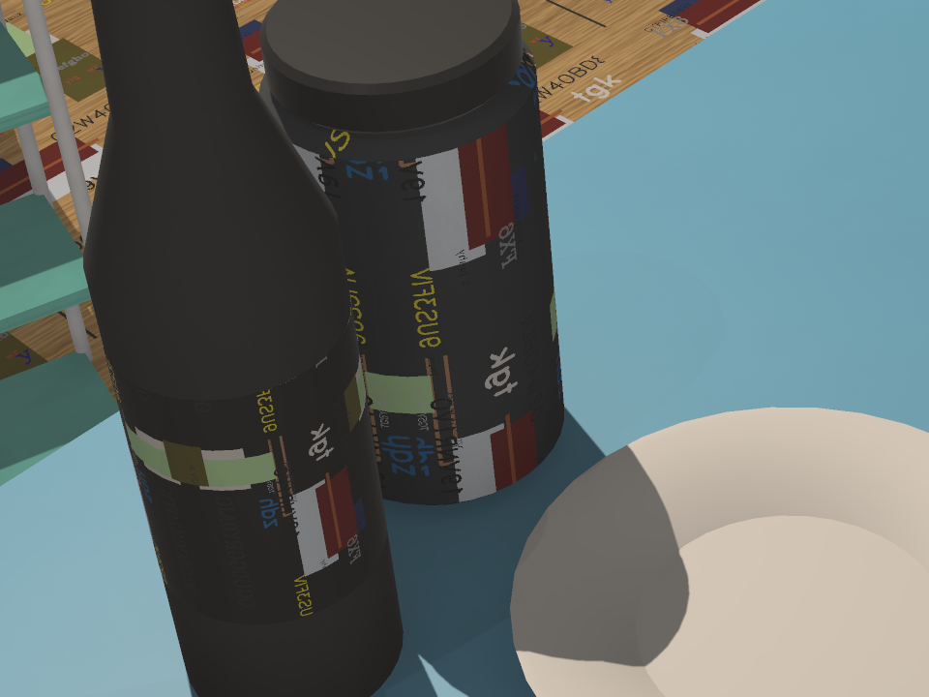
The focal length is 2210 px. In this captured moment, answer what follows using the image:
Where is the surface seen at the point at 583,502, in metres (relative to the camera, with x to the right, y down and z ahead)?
(0.033, 0.043, 0.612)

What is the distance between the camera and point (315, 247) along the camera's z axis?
0.500m

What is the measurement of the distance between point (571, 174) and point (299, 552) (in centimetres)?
25.5

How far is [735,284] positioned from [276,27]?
0.201m

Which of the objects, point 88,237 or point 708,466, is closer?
point 88,237

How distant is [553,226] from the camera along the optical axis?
2.413ft

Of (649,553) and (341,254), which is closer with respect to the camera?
(341,254)

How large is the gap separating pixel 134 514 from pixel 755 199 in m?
0.235

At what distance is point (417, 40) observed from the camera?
558 millimetres

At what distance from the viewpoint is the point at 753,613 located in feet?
1.933

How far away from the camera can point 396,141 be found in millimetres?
553

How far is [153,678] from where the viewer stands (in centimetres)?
59.6

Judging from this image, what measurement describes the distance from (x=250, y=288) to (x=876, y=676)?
0.199 m

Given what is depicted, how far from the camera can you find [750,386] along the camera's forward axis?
0.665 metres

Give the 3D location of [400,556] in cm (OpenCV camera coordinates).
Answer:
(-1.8, 5.9, 62.3)

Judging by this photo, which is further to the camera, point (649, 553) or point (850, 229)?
point (850, 229)

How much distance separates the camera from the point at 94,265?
0.501 meters
